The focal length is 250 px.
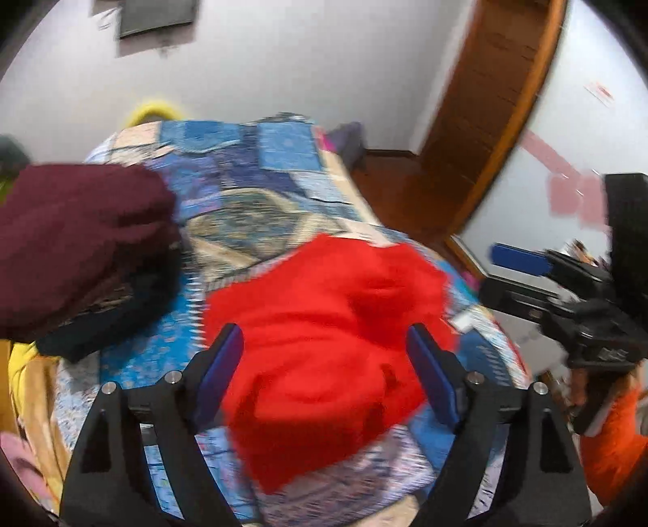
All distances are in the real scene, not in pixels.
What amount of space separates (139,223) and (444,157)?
2.146 metres

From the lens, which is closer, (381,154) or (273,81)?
(273,81)

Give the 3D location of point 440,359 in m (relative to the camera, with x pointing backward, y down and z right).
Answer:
(-0.081, 0.036, 0.043)

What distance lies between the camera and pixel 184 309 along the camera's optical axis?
0.305 metres

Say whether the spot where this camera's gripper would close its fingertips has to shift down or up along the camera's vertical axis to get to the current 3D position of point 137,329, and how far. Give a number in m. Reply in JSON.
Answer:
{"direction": "down", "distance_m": 0.065}

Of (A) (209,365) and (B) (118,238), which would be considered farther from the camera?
(B) (118,238)

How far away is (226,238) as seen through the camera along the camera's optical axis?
1.158ft

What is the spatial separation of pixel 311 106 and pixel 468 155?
1.233 metres

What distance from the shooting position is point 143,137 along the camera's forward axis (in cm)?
46.2

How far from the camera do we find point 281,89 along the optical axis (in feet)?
3.849

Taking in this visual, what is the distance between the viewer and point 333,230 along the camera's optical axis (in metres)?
0.390

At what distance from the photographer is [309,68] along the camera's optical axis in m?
1.127

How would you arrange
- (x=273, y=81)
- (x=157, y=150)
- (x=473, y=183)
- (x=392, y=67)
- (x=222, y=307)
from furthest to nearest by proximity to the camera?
1. (x=473, y=183)
2. (x=392, y=67)
3. (x=273, y=81)
4. (x=157, y=150)
5. (x=222, y=307)

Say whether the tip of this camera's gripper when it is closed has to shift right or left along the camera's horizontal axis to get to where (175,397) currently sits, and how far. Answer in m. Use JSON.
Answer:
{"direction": "left", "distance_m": 0.047}

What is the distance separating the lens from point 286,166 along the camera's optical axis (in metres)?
0.646

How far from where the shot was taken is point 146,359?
0.856ft

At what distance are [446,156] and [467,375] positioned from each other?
2.149 meters

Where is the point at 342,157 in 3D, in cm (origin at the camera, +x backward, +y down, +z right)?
(-142.0, -63.1, 10.7)

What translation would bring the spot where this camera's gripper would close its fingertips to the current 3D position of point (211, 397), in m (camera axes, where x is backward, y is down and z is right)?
(0.058, 0.013, -0.040)

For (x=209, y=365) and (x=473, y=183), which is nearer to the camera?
(x=209, y=365)

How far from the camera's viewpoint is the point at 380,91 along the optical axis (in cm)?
145.1

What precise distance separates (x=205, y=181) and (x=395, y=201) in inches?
53.93

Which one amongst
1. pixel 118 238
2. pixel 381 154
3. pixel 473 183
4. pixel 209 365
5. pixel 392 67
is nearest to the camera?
pixel 209 365

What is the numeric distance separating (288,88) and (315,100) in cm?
21.0

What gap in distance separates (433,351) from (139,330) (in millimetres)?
378

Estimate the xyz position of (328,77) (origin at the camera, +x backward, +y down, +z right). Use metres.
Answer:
(-1.227, -1.132, 0.024)

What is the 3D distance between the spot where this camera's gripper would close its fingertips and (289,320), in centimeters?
10.1
